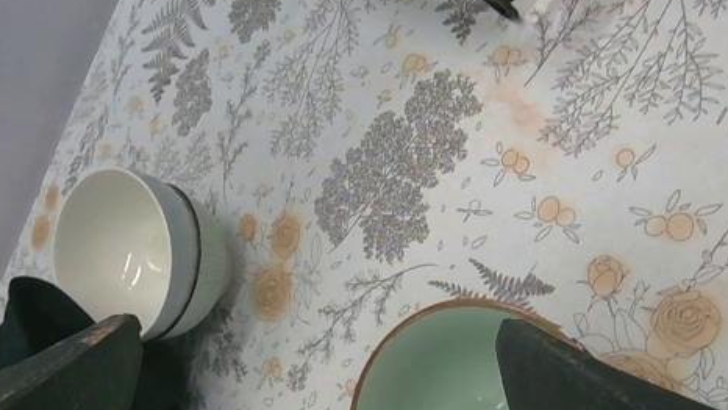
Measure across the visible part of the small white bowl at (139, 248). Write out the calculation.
Real size ~ 12.9 cm
Edge pixels: (58, 222), (225, 288)
Apparent size = sqrt((225 - 58)**2 + (288 - 222)**2) = 180 px
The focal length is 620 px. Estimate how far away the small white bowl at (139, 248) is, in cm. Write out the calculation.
Depth = focal length * real size / apparent size = 620 * 12.9 / 180 = 44.4 cm
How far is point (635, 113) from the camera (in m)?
0.294
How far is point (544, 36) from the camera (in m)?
0.328
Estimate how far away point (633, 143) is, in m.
0.293
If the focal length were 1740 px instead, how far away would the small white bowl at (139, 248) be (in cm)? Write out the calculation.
Depth = focal length * real size / apparent size = 1740 * 12.9 / 180 = 124.7 cm
